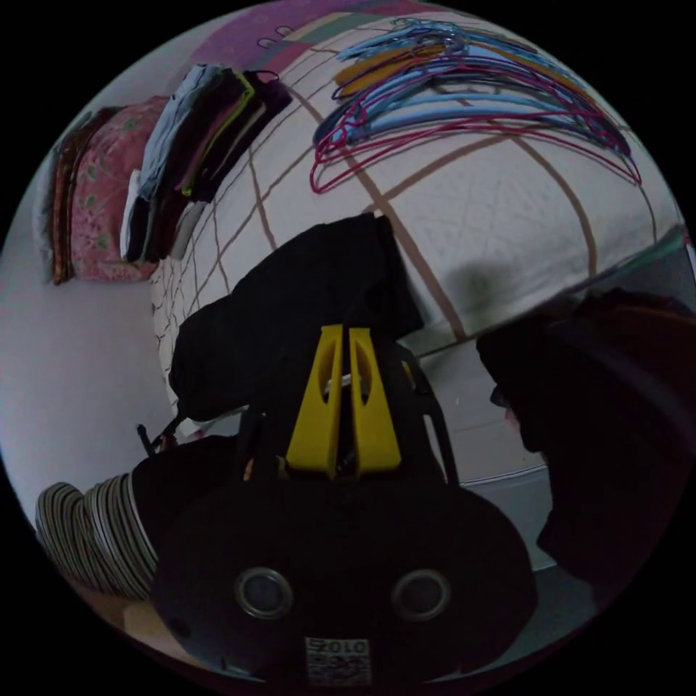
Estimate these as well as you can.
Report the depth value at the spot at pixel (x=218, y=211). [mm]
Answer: The distance from the camera to the spot at pixel (x=218, y=211) is 549 mm.
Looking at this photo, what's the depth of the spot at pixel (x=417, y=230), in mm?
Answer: The spot at pixel (x=417, y=230) sits 236 mm from the camera.
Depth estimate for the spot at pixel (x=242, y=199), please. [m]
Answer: The spot at pixel (x=242, y=199) lies at roughly 0.455 m from the camera.
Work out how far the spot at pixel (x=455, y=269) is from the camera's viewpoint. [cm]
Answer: The depth of the spot at pixel (x=455, y=269) is 22.8 cm.
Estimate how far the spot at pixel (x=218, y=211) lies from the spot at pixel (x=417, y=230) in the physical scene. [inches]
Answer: distance from the spot at pixel (x=417, y=230) to the spot at pixel (x=218, y=211) is roughly 29.9 in
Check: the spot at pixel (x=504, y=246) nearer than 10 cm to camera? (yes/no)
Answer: No
